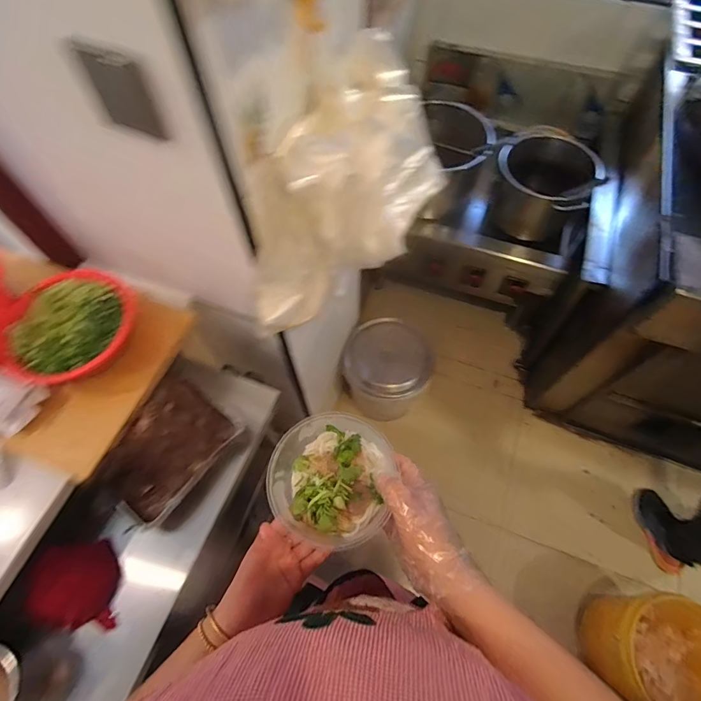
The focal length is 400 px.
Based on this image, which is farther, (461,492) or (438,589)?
(461,492)

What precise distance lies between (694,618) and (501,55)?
183.7 centimetres

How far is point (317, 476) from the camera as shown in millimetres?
464

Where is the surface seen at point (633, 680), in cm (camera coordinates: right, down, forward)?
(65.9, 76.8, 93.4)

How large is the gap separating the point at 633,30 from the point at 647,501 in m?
1.541

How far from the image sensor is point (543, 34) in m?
1.428

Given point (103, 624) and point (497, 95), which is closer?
point (103, 624)

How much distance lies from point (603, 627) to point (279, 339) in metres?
1.156

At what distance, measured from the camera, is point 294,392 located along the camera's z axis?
3.124ft

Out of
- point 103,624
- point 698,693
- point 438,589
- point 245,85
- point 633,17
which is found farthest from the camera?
point 633,17

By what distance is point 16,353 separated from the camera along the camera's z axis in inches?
24.19

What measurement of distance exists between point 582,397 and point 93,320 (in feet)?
4.509

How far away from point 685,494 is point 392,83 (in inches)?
65.24

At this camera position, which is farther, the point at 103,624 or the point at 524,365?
the point at 524,365

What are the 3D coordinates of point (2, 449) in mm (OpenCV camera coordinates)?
(-509, 145, 587)

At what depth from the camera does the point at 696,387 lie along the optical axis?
119.7 centimetres

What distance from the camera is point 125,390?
0.644 meters

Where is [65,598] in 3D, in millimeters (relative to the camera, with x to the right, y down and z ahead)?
(-422, 366, 593)

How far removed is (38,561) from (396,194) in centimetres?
79.3

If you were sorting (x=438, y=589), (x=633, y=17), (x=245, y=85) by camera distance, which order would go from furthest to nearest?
(x=633, y=17), (x=245, y=85), (x=438, y=589)

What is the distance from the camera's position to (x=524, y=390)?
5.140 ft

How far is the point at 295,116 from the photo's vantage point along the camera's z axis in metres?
0.536

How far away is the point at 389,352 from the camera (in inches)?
52.11
